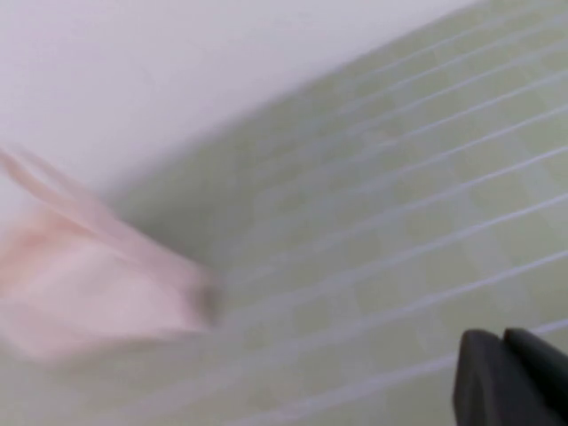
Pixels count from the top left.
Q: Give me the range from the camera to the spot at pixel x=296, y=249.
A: That's 416mm.
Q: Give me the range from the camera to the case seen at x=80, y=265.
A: That's 376mm.
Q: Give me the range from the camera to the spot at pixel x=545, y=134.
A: That's 386mm.
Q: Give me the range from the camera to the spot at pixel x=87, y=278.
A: That's 383mm.
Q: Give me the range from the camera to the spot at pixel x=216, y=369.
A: That's 377mm.
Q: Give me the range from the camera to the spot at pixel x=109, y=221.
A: That's 369mm.
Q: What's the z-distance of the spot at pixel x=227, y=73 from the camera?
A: 573mm from the camera.
